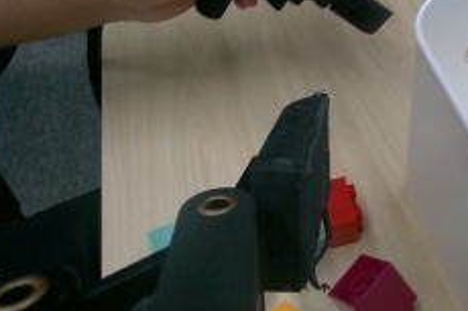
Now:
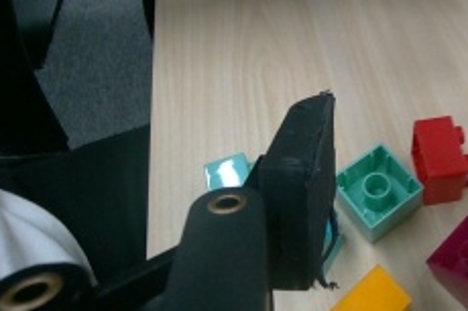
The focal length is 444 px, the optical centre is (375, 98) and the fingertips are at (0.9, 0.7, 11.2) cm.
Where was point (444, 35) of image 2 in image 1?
[350, 101]
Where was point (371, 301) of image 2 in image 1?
out of view
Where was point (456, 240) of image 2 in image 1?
[351, 275]
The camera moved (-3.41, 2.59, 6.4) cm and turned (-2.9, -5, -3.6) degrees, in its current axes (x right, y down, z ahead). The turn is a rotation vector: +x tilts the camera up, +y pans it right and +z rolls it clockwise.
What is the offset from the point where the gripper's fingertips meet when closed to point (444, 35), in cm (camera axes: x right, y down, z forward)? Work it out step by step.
Match in image 1: (350, 101)
Lens distortion: small
Without the rotation = (350, 101) rotated by (2.9, 5, 3.6) degrees = (389, 78)
Parallax in x = 389 − 444 = -55 px
Pixels from centre = 389 − 375 = 14 px
Depth = (focal length × move right − pixels from centre × move ahead) / parallax = (444 × (-3.41) − 14 × 6.4) / (-55) = (-1514.04 − 89.6) / (-55) = -1603.64 / (-55) = 29.2 cm
Right of the camera = (x − centre x) × depth / focal length = (444 − 375) × 29.2 / 444 = 4.5 cm
Down from the camera = (y − centre y) × depth / focal length = (35 − 98) × 29.2 / 444 = -4.1 cm
From the fingertips = (right, down, depth) − fingertips = (4.5, -4.1, 29.2) − (0.9, 0.7, 11.2) = (3.6, -4.8, 18.0) cm
Between the fingers? no
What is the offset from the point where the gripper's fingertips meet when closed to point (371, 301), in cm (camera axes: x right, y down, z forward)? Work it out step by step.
Match in image 1: out of view, so can't triangulate
Estimated depth ≈ 16.7 cm
Right of the camera = (x − centre x) × depth / focal length = (371 − 375) × 16.7 / 444 = -0.2 cm
Down from the camera = (y − centre y) × depth / focal length = (301 − 98) × 16.7 / 444 = 7.6 cm
From the fingertips = (right, down, depth) − fingertips = (-0.2, 7.6, 16.7) − (0.9, 0.7, 11.2) = (-1.1, 6.9, 5.5) cm
Between the fingers? no
